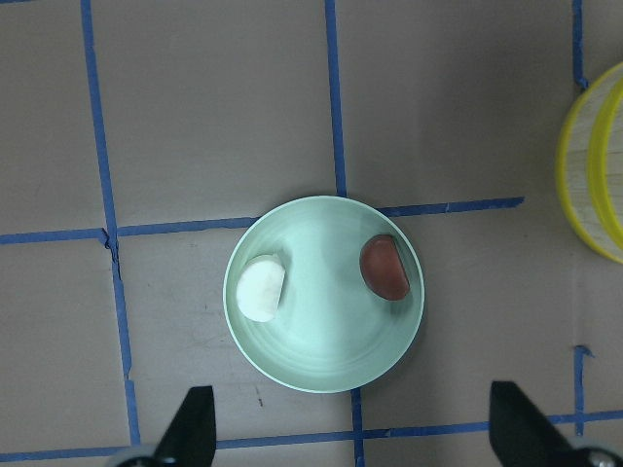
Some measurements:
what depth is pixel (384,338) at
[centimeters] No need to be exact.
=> About 47 centimeters from the camera.
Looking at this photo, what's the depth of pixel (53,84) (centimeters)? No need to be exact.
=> 45 centimeters from the camera.
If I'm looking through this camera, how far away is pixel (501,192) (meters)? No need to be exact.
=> Depth: 0.47 meters.
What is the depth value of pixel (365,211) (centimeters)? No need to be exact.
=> Looks like 44 centimeters.
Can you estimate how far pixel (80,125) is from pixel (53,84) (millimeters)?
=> Straight line: 49 millimeters.
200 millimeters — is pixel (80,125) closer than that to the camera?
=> no
